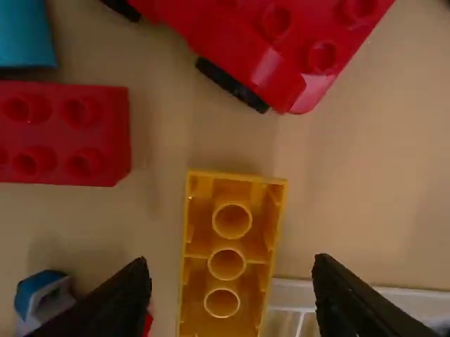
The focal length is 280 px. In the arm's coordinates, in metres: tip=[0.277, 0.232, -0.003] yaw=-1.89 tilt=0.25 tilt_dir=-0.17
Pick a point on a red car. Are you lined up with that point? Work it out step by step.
Red car: at (281, 53)
Where the gripper would land: (232, 268)
Error right in the image ≈ 0.014 m
Error up in the image ≈ 0.070 m
Image right, in the arm's axes = (cos(yaw), sin(yaw)) = (cos(-1.89), sin(-1.89)) = (-0.314, -0.949)
Image up, in the arm's axes = (-sin(yaw), cos(yaw)) = (0.949, -0.314)
Move = error right · image right + error up · image up = 0.014 · (-0.314, -0.949) + 0.070 · (0.949, -0.314) = (0.062, -0.035) m
New position = tip + move = (0.277, 0.232) + (0.062, -0.035) = (0.339, 0.197) m
Length of the move = √(0.062² + (-0.035)²) = 0.071 m
Lined up (within 0.02 m)? 0.071 ≥ 0.02, so no
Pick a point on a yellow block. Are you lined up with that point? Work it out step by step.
Yellow block: at (226, 263)
Where the gripper would land: (232, 268)
Error right in the image ≈ -0.002 m
Error up in the image ≈ 0.000 m
Image right, in the arm's axes = (cos(yaw), sin(yaw)) = (cos(-1.89), sin(-1.89)) = (-0.314, -0.949)
Image up, in the arm's axes = (-sin(yaw), cos(yaw)) = (0.949, -0.314)
Move = error right · image right + error up · image up = -0.002 · (-0.314, -0.949) + 0.000 · (0.949, -0.314) = (0.001, 0.002) m
New position = tip + move = (0.277, 0.232) + (0.001, 0.002) = (0.278, 0.234) m
Length of the move = √(0.001² + 0.002²) = 0.002 m
Lined up (within 0.02 m)? 0.002 < 0.02, so yes
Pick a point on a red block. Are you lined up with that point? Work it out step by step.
Red block: at (67, 134)
Where the gripper would land: (232, 268)
Error right in the image ≈ -0.053 m
Error up in the image ≈ 0.047 m
Image right, in the arm's axes = (cos(yaw), sin(yaw)) = (cos(-1.89), sin(-1.89)) = (-0.314, -0.949)
Image up, in the arm's axes = (-sin(yaw), cos(yaw)) = (0.949, -0.314)
Move = error right · image right + error up · image up = -0.053 · (-0.314, -0.949) + 0.047 · (0.949, -0.314) = (0.061, 0.036) m
New position = tip + move = (0.277, 0.232) + (0.061, 0.036) = (0.338, 0.268) m
Length of the move = √(0.061² + 0.036²) = 0.071 m
Lined up (within 0.02 m)? 0.071 ≥ 0.02, so no
